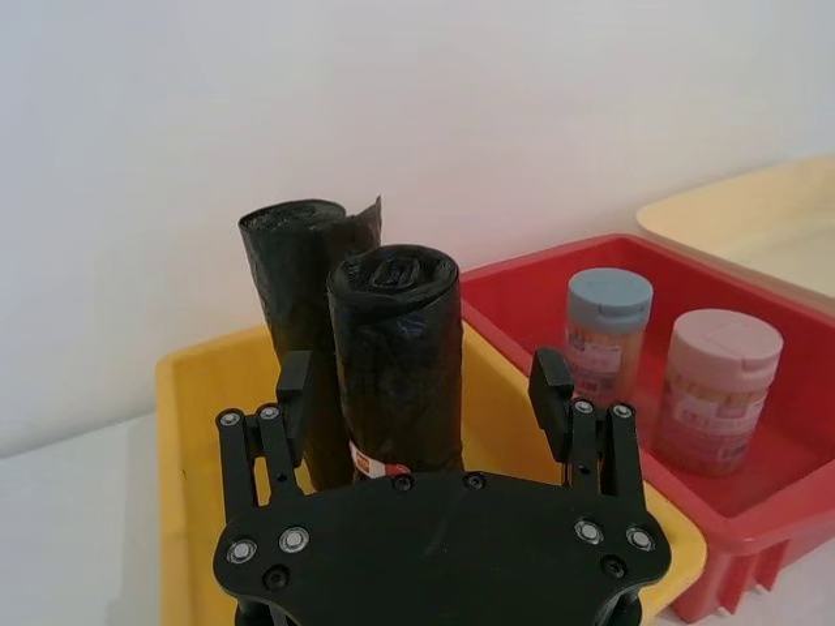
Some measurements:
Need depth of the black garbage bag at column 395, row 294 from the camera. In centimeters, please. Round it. 15 centimeters
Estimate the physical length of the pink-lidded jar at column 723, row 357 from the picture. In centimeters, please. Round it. 8 centimeters
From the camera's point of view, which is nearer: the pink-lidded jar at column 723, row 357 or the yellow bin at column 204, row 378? The pink-lidded jar
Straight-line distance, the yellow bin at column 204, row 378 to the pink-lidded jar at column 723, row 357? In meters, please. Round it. 0.27 meters
